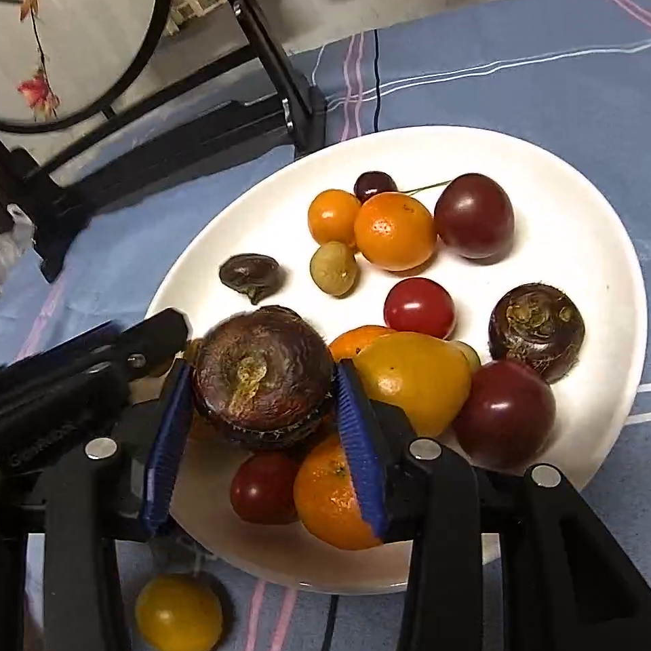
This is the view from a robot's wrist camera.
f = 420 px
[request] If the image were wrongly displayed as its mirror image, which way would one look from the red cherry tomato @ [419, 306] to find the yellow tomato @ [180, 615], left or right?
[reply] right
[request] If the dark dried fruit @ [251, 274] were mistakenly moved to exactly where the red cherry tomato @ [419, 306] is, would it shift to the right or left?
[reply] right
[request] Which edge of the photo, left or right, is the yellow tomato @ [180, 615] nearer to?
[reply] left
